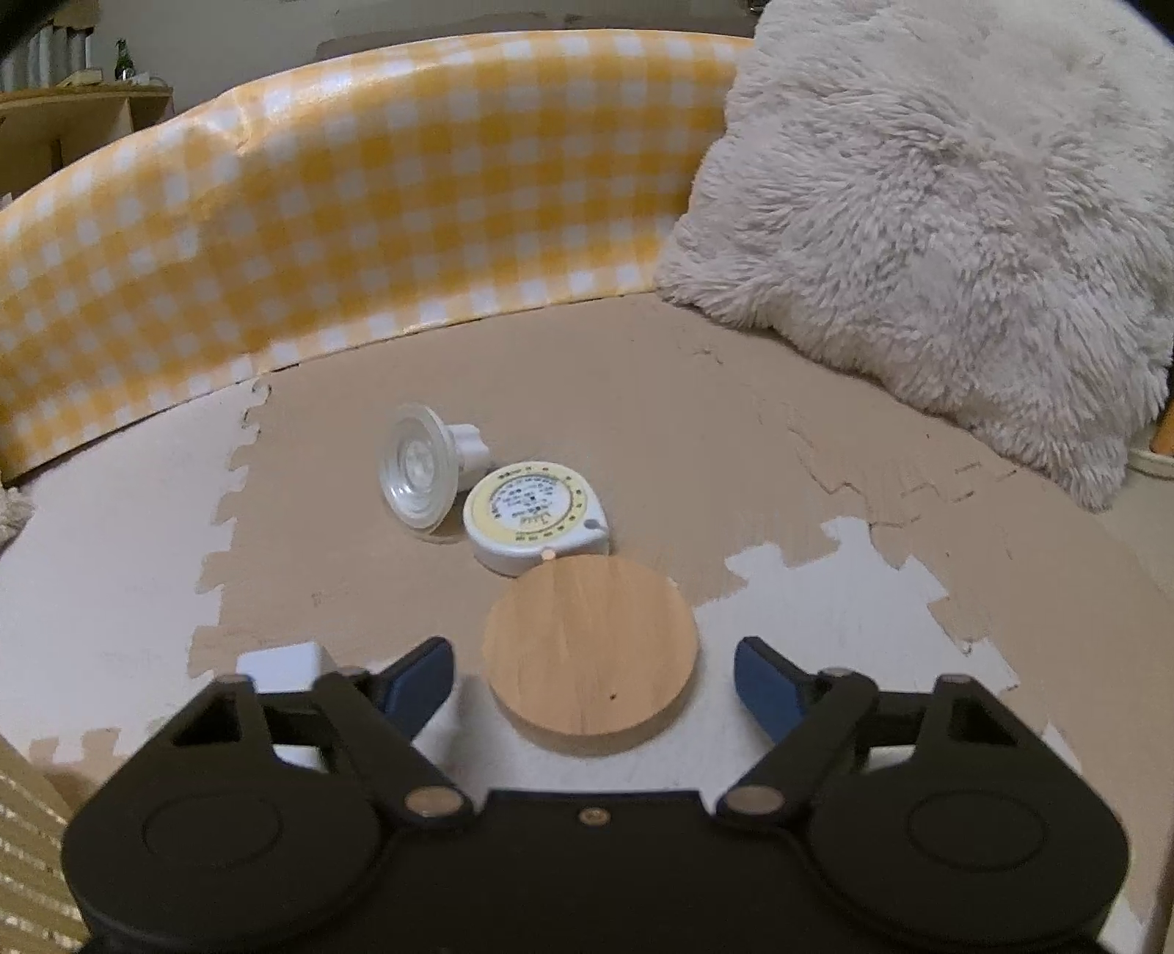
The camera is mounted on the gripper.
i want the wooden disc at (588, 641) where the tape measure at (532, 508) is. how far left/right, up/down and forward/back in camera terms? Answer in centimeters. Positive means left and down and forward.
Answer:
[+2.2, -4.1, +4.6]
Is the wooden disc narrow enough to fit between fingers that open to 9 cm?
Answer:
Yes
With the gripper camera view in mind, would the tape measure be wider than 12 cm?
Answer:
No
